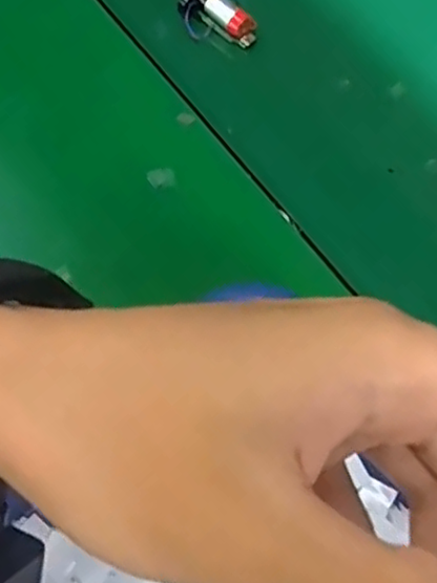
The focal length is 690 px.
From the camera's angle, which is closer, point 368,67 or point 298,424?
point 298,424

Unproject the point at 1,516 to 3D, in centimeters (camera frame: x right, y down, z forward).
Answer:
(-5.4, 5.5, 17.6)

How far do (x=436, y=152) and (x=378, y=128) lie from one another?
0.04m

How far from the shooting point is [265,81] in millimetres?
425

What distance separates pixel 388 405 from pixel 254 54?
0.35m

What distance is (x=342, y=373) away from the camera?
0.13 meters

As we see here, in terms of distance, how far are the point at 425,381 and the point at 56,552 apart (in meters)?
0.23

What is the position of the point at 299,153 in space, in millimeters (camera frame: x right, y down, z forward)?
(48, -82, 406)

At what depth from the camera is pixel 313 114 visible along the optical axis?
416 mm

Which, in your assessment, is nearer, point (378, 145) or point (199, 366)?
point (199, 366)

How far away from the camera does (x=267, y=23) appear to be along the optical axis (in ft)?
1.45

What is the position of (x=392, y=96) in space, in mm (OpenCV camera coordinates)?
(108, -121, 422)

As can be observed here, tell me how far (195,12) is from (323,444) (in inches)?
14.31

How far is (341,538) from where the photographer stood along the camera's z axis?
132 mm

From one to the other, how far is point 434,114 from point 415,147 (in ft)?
0.09

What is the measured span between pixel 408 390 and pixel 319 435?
19 mm

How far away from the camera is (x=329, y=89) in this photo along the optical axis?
42.4 centimetres

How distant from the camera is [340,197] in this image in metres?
0.41

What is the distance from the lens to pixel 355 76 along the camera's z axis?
427 millimetres

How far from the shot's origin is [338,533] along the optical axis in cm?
13.2

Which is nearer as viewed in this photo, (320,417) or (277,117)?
(320,417)
